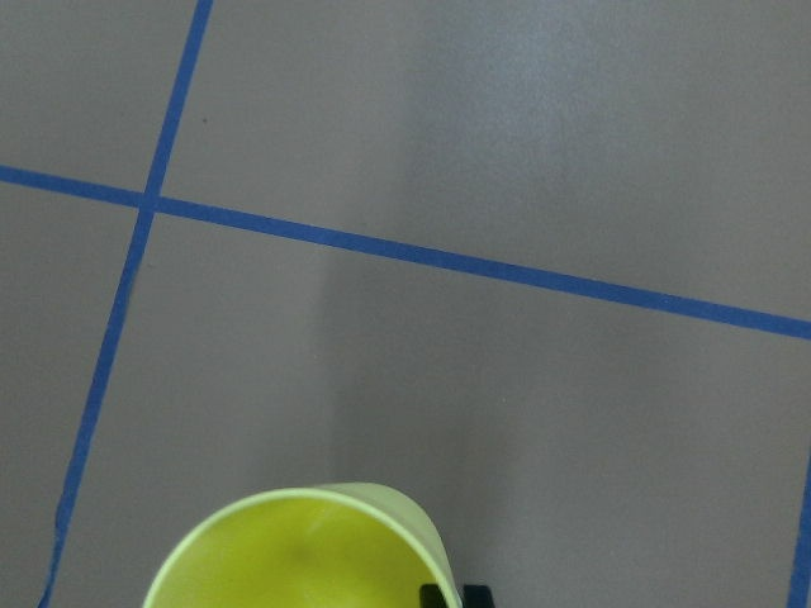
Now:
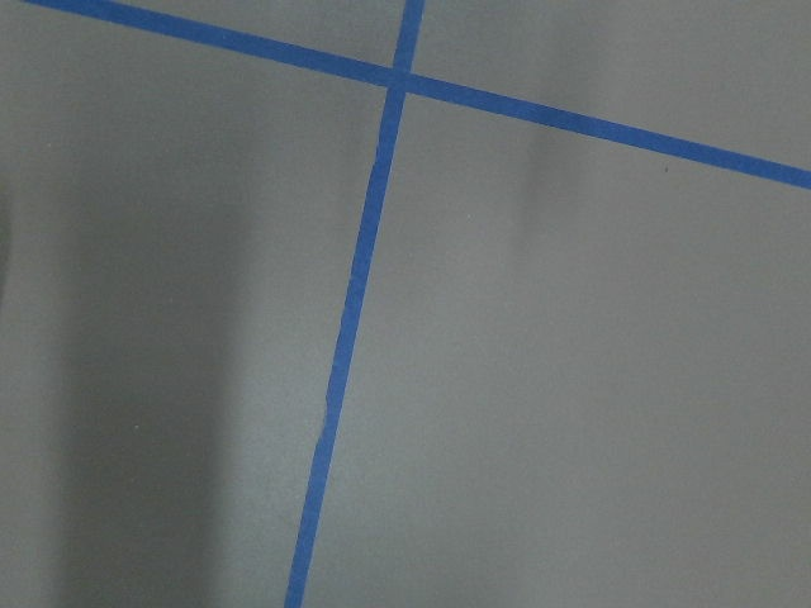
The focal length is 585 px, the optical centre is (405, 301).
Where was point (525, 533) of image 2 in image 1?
out of view
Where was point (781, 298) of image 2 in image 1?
out of view
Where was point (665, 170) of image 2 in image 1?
out of view
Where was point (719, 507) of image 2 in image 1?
out of view
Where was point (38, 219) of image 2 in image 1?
[492, 440]
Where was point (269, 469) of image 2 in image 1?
out of view
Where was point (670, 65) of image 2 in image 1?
out of view
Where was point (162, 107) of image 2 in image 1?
[612, 334]
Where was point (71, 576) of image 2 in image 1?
out of view
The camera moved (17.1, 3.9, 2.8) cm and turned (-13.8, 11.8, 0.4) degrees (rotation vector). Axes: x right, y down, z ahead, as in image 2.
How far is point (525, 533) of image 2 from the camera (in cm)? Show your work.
Match in image 1: out of view, so can't triangulate
Depth by eye: about 35.6 cm
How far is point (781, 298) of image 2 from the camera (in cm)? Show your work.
Match in image 1: out of view, so can't triangulate
Depth by eye: about 35.3 cm
